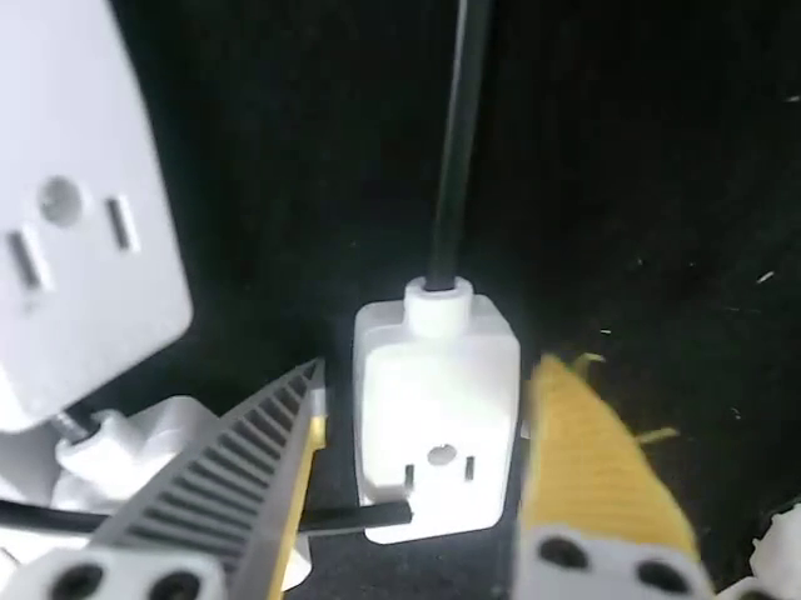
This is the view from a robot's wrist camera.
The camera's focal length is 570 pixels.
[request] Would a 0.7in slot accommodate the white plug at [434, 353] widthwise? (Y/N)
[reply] N.
